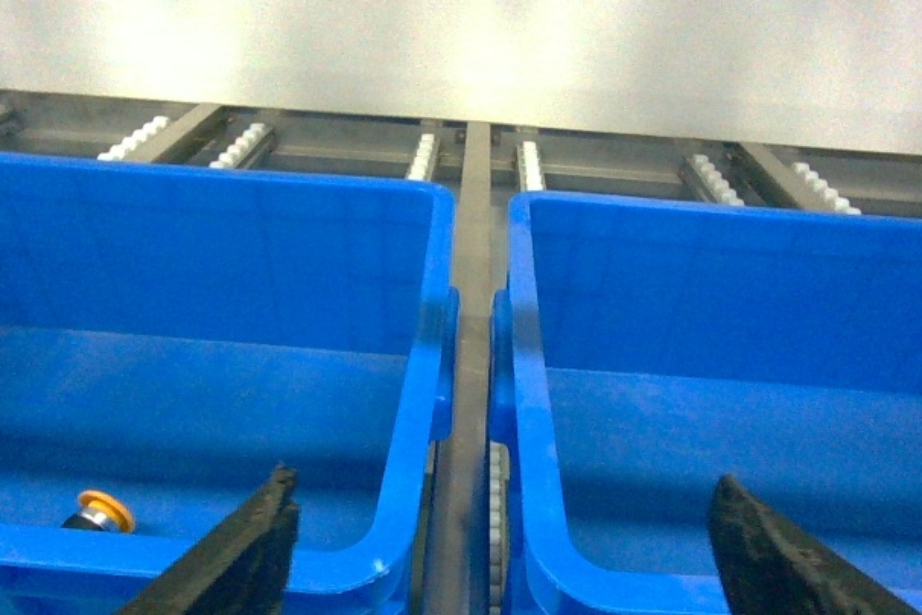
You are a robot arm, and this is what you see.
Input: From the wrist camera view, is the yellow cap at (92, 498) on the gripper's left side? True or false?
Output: True.
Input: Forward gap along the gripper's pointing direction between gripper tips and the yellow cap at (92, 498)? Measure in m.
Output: 0.204 metres.
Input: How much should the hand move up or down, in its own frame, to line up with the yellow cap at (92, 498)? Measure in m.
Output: Down 0.191 metres.
